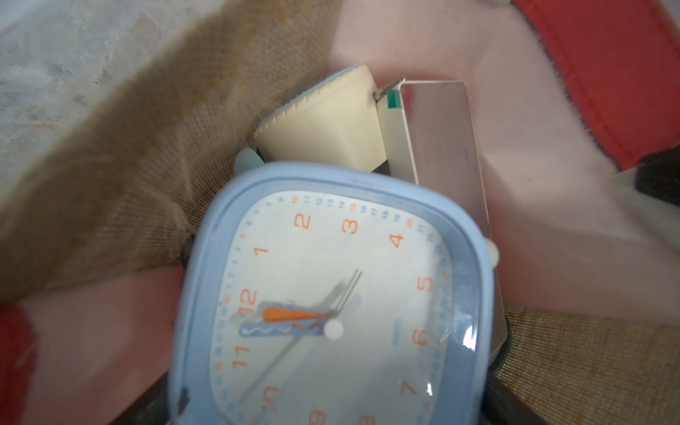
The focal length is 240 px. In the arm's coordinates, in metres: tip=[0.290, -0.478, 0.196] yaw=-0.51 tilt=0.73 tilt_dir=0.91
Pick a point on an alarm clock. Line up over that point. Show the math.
Alarm clock: pixel (331, 312)
Where the gripper would land: (335, 350)
Offset right in the image ≈ -0.005 m
Offset up in the image ≈ 0.015 m
Image right, in the arm's axes = (cos(yaw), sin(yaw)) = (cos(-0.51), sin(-0.51)) = (0.873, -0.488)
Image up, in the arm's axes = (-sin(yaw), cos(yaw)) = (0.488, 0.873)
Move = offset right × image right + offset up × image up = -0.005 × (0.873, -0.488) + 0.015 × (0.488, 0.873) = (0.003, 0.016) m
New position = tip + move = (0.290, -0.478) + (0.003, 0.016) = (0.293, -0.462) m
Length of the move = √(0.003² + 0.016²) = 0.016 m
Lined up before the move (within 0.02 m)? 0.016 < 0.02, so yes
